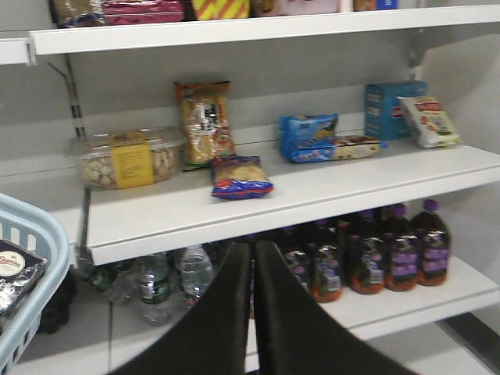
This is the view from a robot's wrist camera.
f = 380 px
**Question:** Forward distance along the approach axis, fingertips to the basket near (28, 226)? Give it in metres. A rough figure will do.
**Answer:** 0.22 metres

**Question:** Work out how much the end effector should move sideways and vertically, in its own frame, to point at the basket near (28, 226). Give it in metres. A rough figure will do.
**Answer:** left: 0.20 metres; down: 0.10 metres

